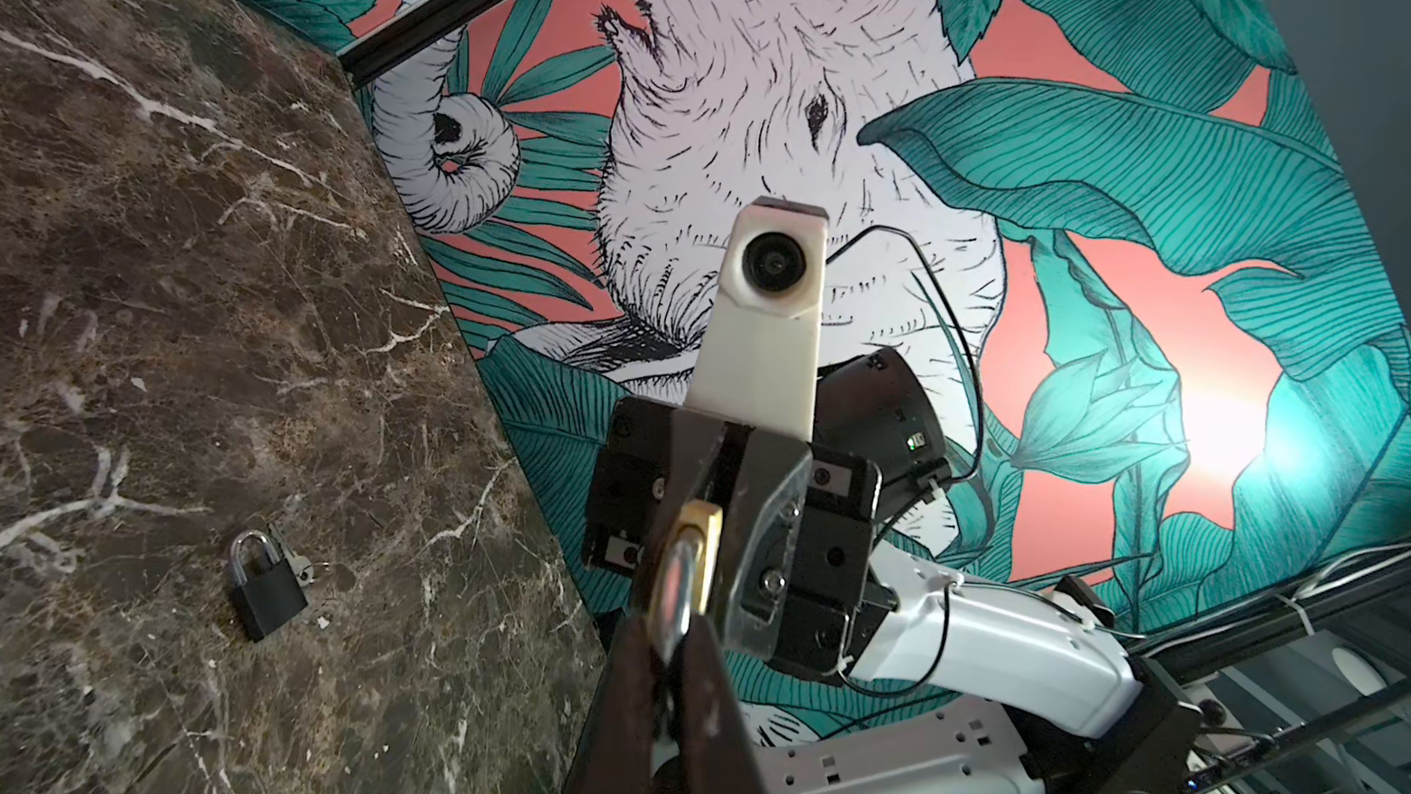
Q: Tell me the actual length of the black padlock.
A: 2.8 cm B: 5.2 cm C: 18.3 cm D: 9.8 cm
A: B
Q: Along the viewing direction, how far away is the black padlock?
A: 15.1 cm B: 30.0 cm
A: B
